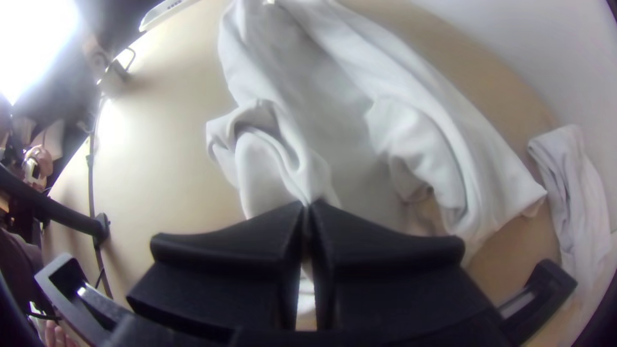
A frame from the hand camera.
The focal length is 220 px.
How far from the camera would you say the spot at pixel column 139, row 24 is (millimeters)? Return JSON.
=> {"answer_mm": 575}
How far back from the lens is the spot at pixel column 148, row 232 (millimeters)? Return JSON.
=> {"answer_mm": 200}
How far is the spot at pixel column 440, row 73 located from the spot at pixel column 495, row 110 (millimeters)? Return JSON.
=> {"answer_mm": 103}
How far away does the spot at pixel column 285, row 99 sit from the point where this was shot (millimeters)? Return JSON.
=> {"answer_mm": 240}
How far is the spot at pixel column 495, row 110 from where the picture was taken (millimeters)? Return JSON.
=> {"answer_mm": 232}
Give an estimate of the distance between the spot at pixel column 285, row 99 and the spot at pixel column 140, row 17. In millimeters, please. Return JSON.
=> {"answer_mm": 1055}
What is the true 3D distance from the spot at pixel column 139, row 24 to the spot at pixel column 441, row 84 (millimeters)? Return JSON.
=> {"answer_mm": 995}
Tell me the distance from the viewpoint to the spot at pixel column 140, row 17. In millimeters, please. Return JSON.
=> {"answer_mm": 678}
